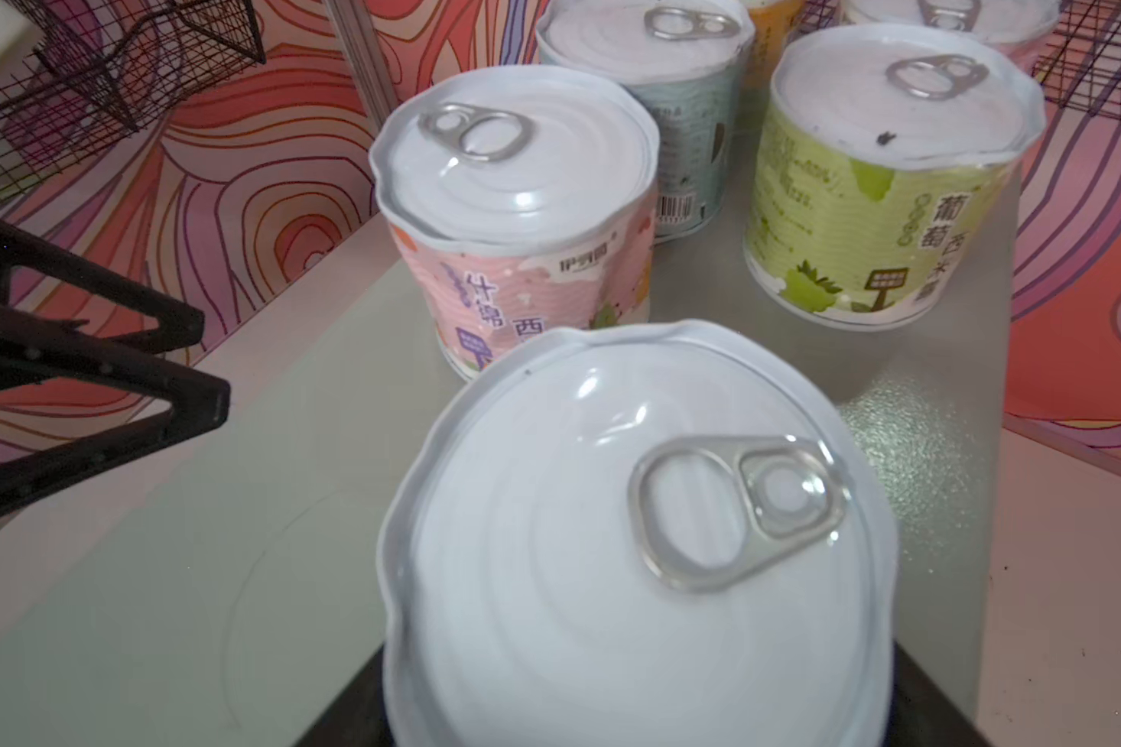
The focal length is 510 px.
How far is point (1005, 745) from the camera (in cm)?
39.0
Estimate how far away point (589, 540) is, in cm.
7.3
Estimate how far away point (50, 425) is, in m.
0.546
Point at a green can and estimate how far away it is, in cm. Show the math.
Position in the image: (905, 118)
Edge pixels: (770, 104), (976, 232)
Size in pixels = sqrt((976 - 770)**2 + (232 - 104)**2) = 243 px
Actual size ~ 6.9 cm
Distance from the camera = focal length * actual size / size in pixels = 510 * 6.9 / 243 = 14.5 cm
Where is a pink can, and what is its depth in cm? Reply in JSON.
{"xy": [513, 160], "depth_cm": 13.5}
